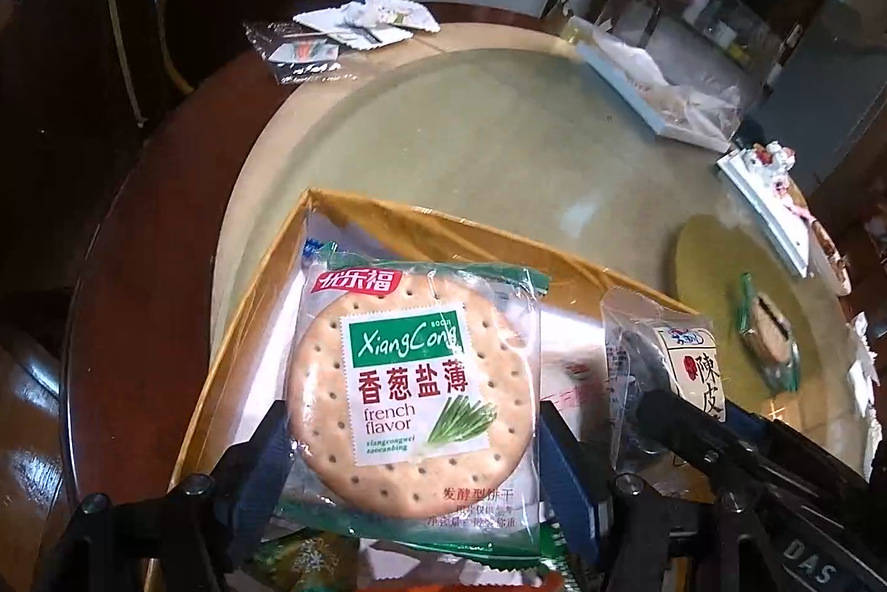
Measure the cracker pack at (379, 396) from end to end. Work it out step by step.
True size ≈ 7.2 cm
Edge pixels: (286, 388), (537, 411)
Size in the image = sqrt((537 - 286)^2 + (411 - 388)^2) = 252 px
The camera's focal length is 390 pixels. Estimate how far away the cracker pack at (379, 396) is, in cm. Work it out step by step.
Depth = focal length * true size / size in the image = 390 * 7.2 / 252 = 11.1 cm
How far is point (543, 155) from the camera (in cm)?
33.4
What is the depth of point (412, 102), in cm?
33.3
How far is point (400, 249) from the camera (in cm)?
18.5
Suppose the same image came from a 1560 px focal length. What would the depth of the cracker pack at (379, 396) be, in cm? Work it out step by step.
Depth = focal length * true size / size in the image = 1560 * 7.2 / 252 = 44.6 cm
